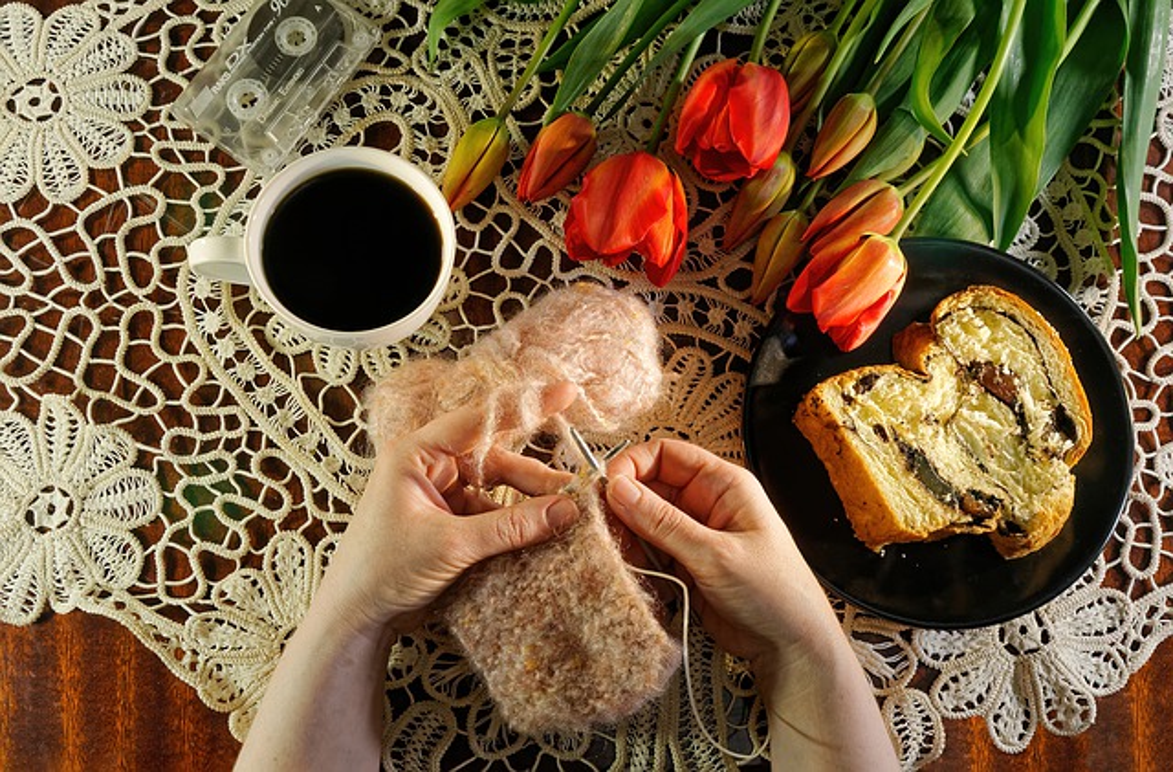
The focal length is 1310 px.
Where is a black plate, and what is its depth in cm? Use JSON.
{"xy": [957, 558], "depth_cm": 68.0}
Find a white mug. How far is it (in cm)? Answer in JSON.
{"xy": [336, 250], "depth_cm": 63.7}
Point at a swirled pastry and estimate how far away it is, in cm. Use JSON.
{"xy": [955, 430], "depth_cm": 67.3}
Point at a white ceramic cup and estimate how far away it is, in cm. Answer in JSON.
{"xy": [275, 191], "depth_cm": 62.5}
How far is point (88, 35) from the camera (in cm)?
69.6
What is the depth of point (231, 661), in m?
0.677
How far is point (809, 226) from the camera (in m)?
0.657
